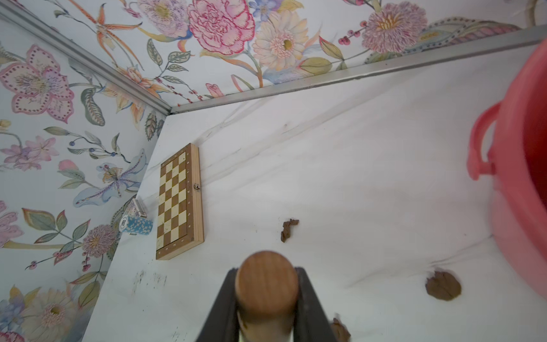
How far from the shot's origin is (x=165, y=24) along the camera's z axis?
1.429 ft

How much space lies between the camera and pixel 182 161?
0.548m

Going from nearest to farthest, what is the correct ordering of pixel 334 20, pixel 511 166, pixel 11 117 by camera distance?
pixel 511 166, pixel 334 20, pixel 11 117

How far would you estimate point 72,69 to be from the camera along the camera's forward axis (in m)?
0.571

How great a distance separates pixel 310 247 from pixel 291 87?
0.314 meters

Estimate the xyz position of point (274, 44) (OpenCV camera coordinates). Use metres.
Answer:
(0.001, -0.240, 0.427)

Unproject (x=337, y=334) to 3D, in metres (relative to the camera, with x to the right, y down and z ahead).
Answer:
(0.081, 0.193, 0.287)

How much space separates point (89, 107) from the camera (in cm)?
60.6

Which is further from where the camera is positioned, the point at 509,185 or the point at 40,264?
the point at 40,264

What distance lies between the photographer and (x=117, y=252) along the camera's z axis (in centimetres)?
62.3

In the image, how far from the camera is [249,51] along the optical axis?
1.496 ft

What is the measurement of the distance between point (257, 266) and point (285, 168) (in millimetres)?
337

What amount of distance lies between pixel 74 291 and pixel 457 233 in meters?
0.893

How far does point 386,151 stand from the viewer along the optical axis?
0.326 metres

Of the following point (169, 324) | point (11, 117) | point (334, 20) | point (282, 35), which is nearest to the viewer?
point (334, 20)

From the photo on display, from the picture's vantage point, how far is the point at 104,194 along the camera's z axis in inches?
25.60

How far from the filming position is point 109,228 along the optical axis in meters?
0.667

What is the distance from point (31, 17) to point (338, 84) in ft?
2.425

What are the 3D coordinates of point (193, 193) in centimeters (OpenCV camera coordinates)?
(-18.5, 4.6, 48.9)

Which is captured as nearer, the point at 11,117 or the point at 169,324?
the point at 169,324

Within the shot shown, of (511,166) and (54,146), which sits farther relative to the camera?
(54,146)

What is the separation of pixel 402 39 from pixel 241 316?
0.445 meters

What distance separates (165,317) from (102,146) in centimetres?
50.2
